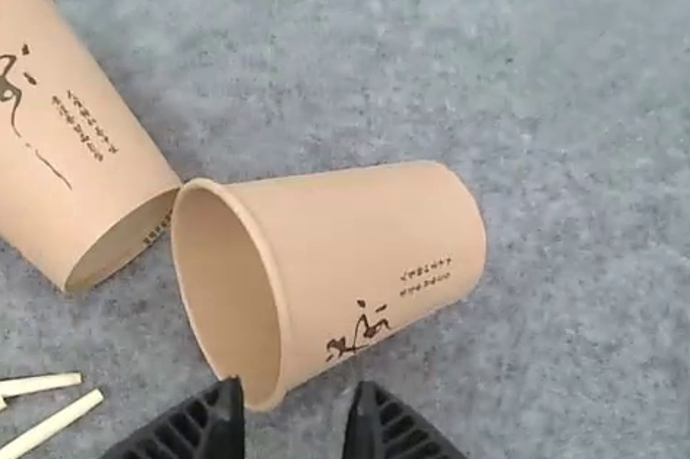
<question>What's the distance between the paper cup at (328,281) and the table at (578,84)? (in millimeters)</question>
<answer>Approximately 209 mm</answer>
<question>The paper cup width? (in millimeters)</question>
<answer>Approximately 57 mm</answer>
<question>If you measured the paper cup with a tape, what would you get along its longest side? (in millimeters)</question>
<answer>Approximately 102 mm</answer>
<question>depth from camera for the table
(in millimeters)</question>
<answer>Approximately 316 mm</answer>
